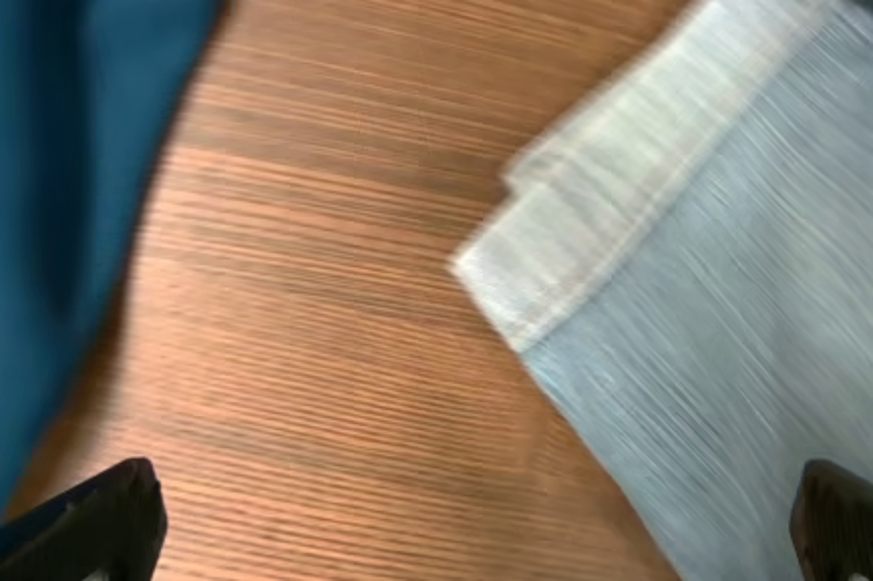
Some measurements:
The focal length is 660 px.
sideways move to the denim @ (x=793, y=266) (cm; use signs: + is left): -11.1
offset from gripper axis to the teal cloth @ (x=29, y=5) (cm; positive means left and down): (12.6, -5.7)
approach-axis distance from the fingertips to the teal cloth @ (x=29, y=5) (cm): 12.2
TCP to the denim @ (x=793, y=266) along tool axis (cm): 13.7
